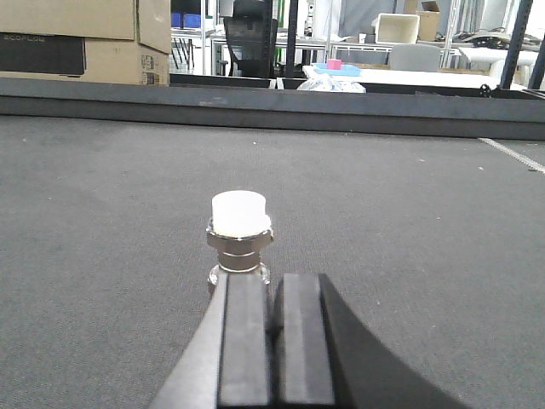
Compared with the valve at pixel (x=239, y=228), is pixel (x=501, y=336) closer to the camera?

No

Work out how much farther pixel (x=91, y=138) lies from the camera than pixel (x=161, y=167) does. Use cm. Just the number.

11.8

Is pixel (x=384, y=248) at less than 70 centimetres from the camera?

Yes

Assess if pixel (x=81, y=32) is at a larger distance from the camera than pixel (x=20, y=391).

Yes

